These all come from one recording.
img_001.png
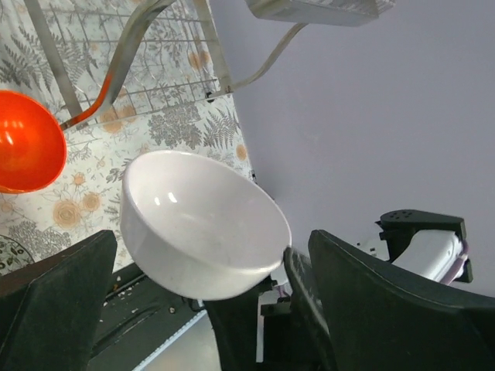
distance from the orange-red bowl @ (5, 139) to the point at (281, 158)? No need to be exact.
~648 millimetres

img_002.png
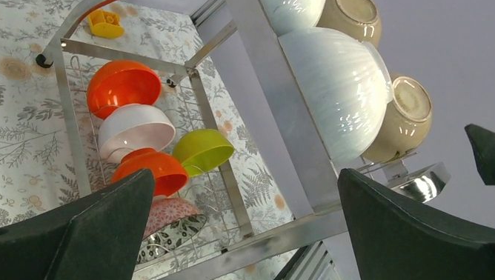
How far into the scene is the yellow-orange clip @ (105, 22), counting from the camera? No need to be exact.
~593 millimetres

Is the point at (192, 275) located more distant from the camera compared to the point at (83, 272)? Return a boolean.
true

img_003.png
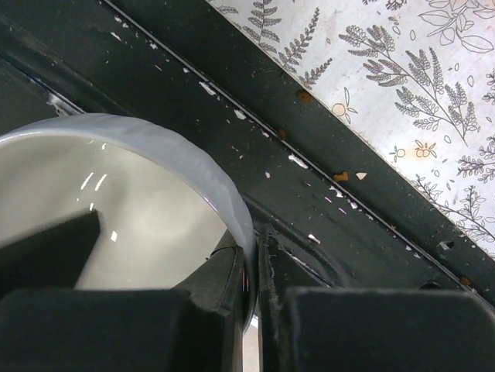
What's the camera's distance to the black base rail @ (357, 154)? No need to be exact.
~222 millimetres

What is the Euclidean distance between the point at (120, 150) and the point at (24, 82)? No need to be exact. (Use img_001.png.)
~165 millimetres

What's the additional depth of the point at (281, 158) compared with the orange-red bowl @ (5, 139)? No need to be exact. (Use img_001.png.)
~538 millimetres

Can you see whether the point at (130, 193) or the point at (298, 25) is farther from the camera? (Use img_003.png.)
the point at (298, 25)

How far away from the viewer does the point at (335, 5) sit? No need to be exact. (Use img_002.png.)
~367 millimetres

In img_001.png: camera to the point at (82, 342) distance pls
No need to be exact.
~104 millimetres

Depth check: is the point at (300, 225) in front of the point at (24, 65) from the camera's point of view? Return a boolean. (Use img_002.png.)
true

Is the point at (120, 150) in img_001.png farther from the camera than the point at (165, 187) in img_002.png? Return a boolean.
true

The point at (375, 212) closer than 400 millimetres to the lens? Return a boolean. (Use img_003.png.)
true

